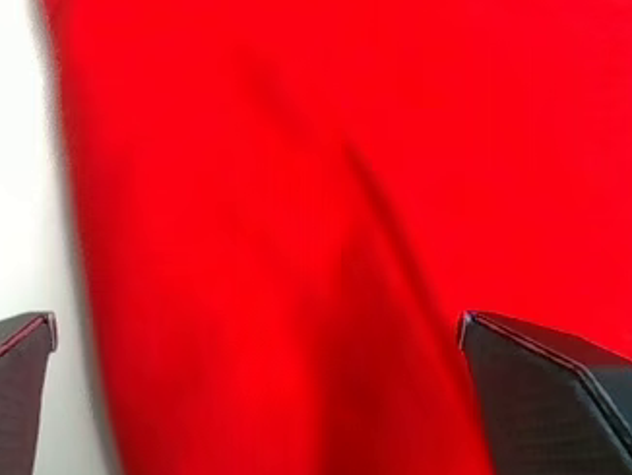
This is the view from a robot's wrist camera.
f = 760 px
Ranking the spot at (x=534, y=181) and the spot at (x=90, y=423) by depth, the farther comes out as the spot at (x=534, y=181).
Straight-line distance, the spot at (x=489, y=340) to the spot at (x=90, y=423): 7 centimetres.
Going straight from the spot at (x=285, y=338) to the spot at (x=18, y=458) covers 6 centimetres.
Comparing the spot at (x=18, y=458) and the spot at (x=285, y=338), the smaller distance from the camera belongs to the spot at (x=18, y=458).
